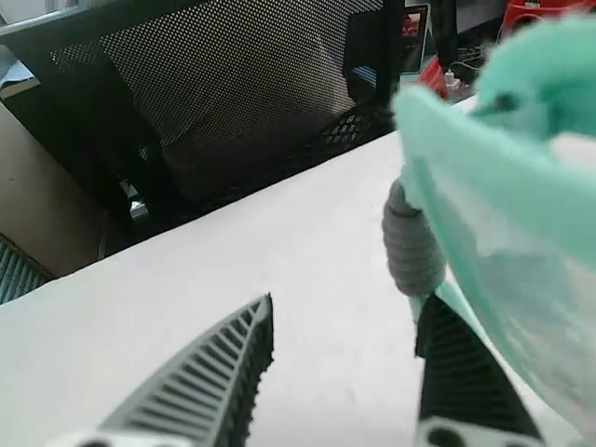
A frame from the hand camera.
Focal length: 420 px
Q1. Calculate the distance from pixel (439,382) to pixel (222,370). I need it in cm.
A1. 6.0 centimeters

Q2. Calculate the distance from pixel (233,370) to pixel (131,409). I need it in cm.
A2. 2.8 centimeters

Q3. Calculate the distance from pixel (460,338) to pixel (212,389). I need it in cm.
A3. 7.4 centimeters

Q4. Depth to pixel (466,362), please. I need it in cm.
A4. 12.1 centimeters

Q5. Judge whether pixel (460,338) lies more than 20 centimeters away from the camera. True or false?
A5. false

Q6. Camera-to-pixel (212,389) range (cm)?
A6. 11.3 centimeters

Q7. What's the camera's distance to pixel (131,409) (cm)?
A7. 10.5 centimeters

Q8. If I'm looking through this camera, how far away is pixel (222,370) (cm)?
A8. 11.8 centimeters

